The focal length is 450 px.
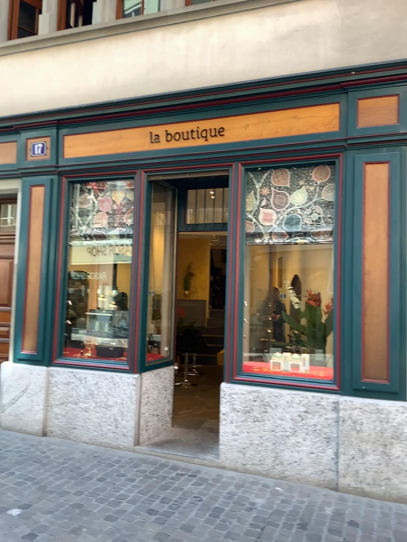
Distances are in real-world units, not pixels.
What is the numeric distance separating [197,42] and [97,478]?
4171mm

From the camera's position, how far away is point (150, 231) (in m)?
4.78

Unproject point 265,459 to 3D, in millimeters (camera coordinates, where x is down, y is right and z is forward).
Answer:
(1681, 535, 3998)

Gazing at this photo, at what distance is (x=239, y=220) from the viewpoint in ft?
14.1

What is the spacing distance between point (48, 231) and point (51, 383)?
1653 mm

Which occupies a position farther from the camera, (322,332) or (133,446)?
(322,332)

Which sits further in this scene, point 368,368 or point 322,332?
point 322,332

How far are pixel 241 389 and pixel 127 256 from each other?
189 cm

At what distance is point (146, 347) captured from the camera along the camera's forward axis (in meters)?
4.85

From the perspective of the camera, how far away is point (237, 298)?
425cm

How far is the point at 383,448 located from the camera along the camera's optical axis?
3623 mm

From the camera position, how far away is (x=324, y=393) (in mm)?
3875

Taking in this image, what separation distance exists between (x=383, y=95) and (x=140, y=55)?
2.50 m

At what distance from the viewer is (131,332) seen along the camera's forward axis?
185 inches

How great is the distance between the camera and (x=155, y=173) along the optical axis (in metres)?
4.66

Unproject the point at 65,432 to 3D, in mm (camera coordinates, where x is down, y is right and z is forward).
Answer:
(1699, -1448, 4727)

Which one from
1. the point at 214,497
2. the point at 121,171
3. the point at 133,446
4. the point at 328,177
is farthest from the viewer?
the point at 121,171

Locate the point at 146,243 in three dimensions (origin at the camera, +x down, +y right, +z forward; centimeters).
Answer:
(-27, -61, 473)

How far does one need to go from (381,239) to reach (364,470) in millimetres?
1892

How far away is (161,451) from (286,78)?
12.1 feet

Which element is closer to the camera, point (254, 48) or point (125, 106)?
point (254, 48)

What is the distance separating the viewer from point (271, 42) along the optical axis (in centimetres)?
428

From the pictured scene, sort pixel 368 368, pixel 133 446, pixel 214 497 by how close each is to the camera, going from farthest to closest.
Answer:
pixel 133 446 > pixel 368 368 > pixel 214 497
